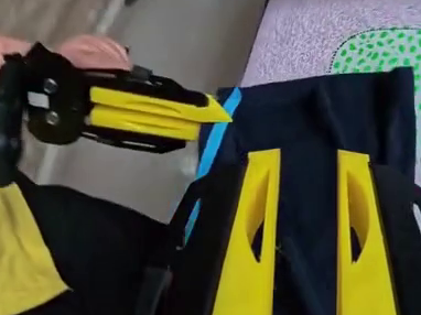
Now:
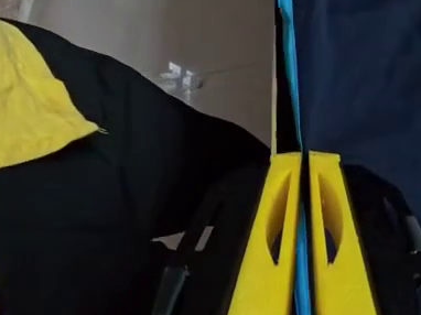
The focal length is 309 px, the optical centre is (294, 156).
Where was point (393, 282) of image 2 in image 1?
on the gripper
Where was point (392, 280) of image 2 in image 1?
on the gripper
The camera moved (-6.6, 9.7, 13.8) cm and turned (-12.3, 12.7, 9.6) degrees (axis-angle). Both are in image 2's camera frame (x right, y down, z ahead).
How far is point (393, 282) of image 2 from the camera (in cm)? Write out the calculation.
Same point in image 1: it moves with the camera, so can't triangulate
Estimated depth ≈ 7.0 cm
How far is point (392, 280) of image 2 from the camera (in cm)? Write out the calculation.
Same point in image 1: it moves with the camera, so can't triangulate
Estimated depth ≈ 7.0 cm
